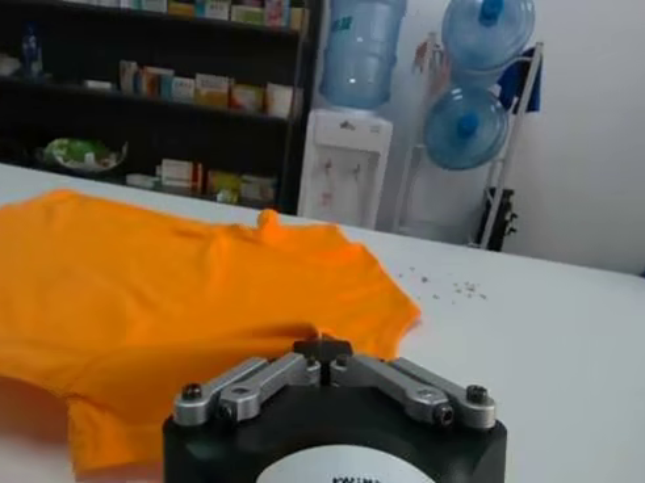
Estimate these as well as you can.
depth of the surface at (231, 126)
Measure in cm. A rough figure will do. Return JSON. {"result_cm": 188}
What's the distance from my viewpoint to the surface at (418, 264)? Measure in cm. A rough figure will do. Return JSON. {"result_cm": 59}
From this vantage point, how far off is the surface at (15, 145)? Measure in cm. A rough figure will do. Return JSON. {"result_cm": 191}
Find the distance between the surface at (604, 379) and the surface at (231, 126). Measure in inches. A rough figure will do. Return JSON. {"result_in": 68}
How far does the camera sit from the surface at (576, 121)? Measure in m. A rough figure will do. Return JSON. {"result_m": 1.75}
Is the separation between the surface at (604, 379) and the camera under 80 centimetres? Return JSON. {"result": true}
